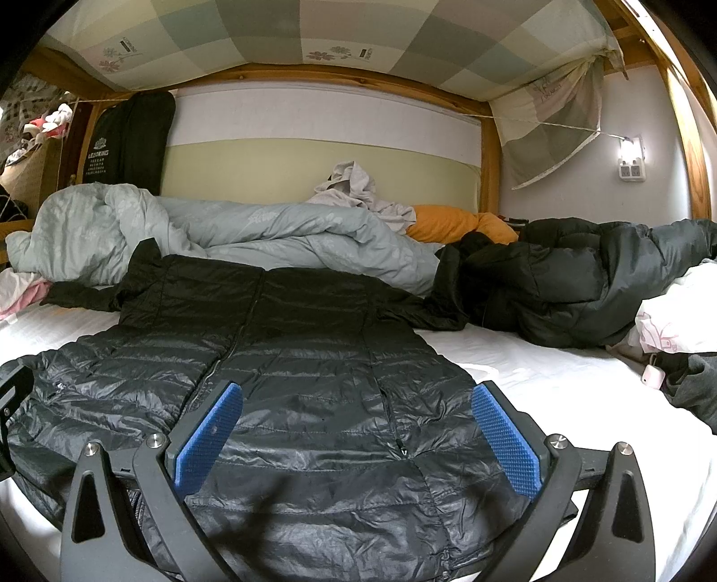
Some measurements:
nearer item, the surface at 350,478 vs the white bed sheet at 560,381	the surface at 350,478
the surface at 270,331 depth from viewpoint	37 cm
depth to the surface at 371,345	37 cm
